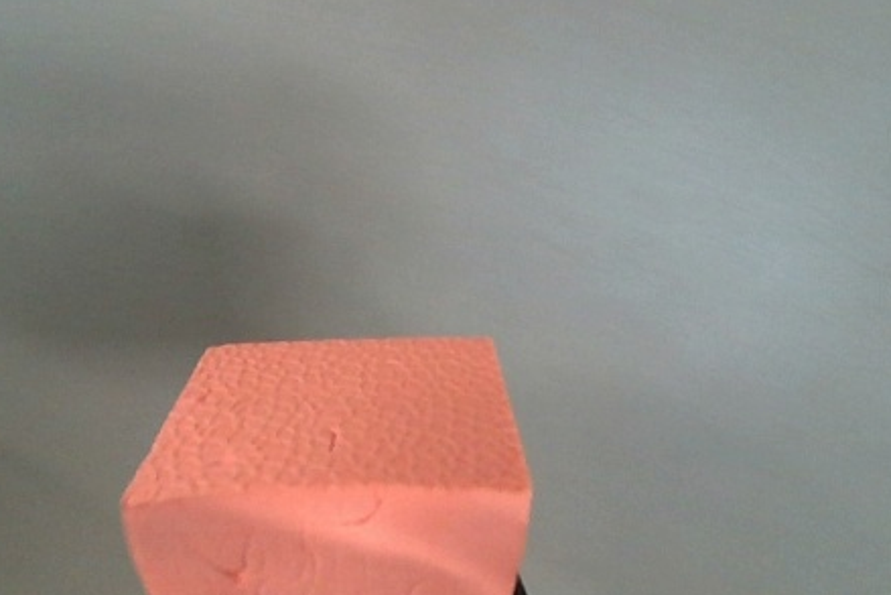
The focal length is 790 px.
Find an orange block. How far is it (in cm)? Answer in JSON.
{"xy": [325, 506], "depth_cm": 11.7}
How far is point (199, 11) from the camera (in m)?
0.28
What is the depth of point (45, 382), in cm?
31.0
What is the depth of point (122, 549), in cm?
32.3
